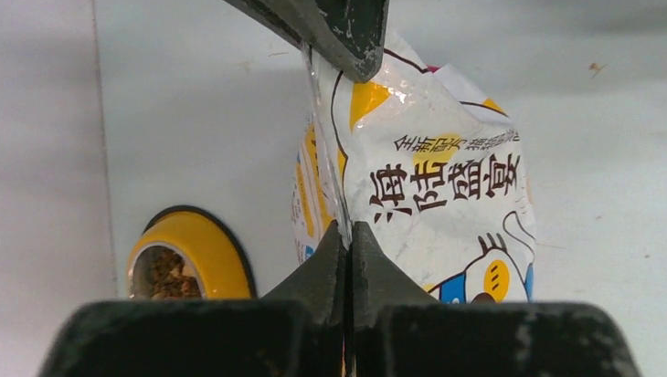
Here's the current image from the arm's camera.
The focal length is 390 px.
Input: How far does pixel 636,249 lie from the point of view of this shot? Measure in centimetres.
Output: 30.0
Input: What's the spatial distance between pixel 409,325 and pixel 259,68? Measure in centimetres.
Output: 45.0
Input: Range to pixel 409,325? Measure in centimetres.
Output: 3.3
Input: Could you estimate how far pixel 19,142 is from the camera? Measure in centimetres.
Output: 52.5
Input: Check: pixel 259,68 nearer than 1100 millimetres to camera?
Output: yes
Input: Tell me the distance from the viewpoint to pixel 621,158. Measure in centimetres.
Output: 29.6
